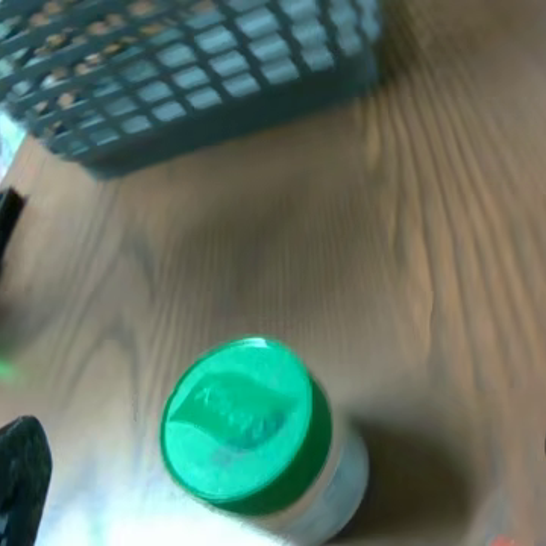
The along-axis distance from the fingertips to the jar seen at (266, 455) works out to 6 cm.
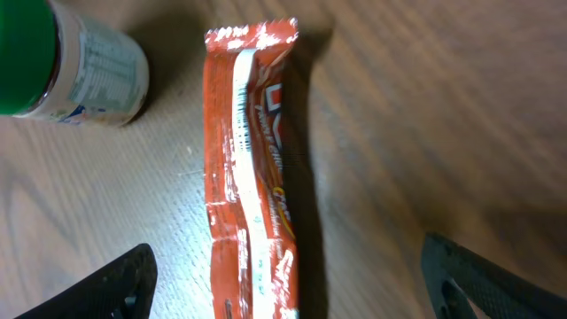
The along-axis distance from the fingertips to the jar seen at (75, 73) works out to 8 cm.
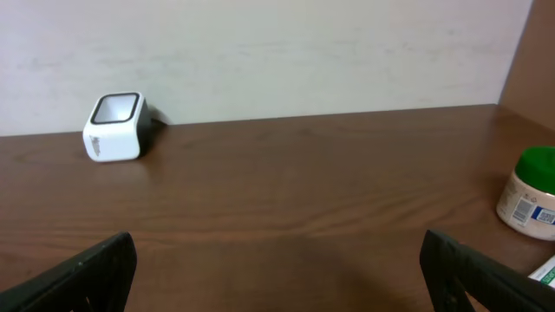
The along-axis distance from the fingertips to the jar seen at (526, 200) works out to 18 cm.
